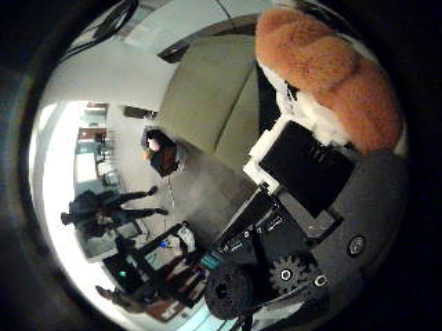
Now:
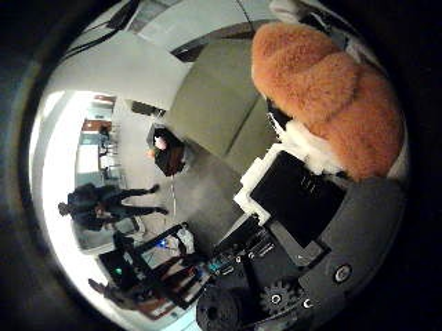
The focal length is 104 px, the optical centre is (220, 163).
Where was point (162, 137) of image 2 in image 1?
[155, 138]
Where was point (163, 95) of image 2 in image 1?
[152, 97]
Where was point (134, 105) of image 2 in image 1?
[127, 110]
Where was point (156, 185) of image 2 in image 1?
[154, 187]
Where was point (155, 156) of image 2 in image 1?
[150, 158]
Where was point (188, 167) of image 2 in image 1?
[183, 167]
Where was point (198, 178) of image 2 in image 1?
[193, 177]
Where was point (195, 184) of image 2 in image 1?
[191, 182]
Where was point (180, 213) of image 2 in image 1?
[179, 212]
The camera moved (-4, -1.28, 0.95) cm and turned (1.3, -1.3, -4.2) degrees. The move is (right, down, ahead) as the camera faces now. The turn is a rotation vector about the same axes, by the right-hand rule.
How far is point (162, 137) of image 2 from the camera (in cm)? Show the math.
Match in image 1: (155, 138)
Lens distortion: too large to triangulate
Depth ≈ 100.5 cm
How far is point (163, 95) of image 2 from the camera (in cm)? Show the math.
Match in image 1: (152, 97)
Lens distortion: too large to triangulate
Depth ≈ 82.8 cm
